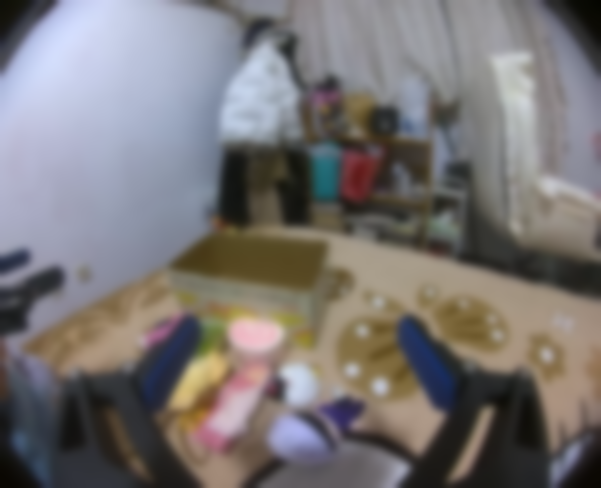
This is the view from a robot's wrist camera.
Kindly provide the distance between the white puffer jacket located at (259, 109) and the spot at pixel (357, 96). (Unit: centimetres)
About 54.8 cm.
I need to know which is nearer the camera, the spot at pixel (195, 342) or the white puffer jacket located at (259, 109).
The spot at pixel (195, 342).
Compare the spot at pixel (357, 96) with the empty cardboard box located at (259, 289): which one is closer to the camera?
The empty cardboard box located at (259, 289).
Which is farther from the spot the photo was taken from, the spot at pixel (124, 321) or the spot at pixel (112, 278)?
The spot at pixel (112, 278).
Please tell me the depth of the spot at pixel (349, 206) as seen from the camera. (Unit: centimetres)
About 133.3 cm.
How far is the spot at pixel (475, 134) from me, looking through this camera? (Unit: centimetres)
About 77.4 cm.
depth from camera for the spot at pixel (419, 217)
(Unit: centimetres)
About 116.6 cm.
